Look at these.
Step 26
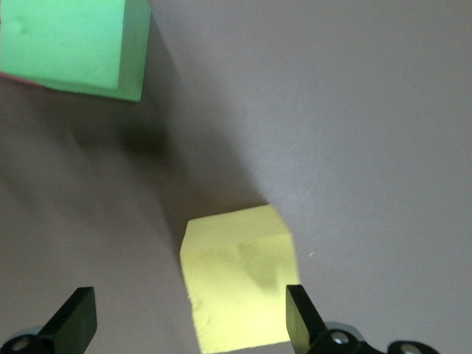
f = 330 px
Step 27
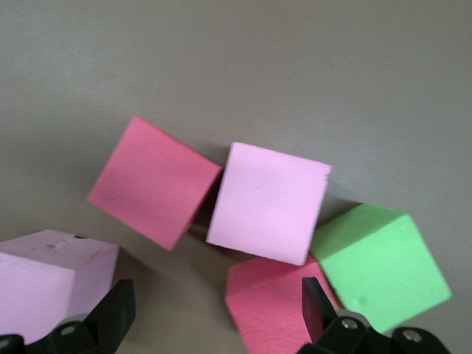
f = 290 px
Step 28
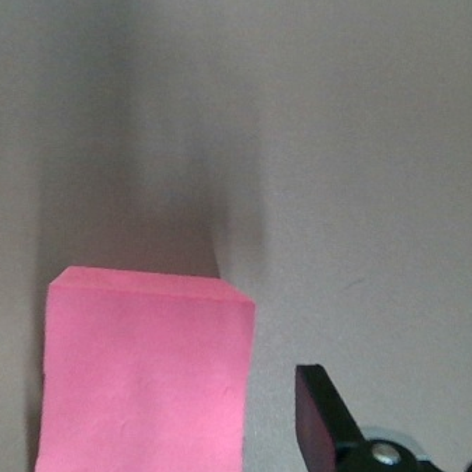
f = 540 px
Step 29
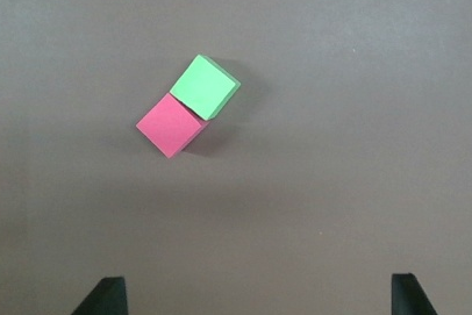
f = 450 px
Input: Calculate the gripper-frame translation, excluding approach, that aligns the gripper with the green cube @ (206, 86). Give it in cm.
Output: 8.8 to the left, 5.1 up
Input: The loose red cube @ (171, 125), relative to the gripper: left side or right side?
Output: left
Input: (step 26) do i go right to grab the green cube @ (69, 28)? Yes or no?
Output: no
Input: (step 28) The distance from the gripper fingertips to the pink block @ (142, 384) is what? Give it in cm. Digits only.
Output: 1.3
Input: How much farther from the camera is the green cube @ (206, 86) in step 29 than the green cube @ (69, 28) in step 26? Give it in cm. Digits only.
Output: 40.2
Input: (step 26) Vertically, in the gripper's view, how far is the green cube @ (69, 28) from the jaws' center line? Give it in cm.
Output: 12.7 up
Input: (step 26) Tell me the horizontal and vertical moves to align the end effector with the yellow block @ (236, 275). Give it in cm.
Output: 2.2 to the right, 0.9 up
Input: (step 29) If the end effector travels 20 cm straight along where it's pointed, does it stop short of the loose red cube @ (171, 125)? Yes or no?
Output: yes
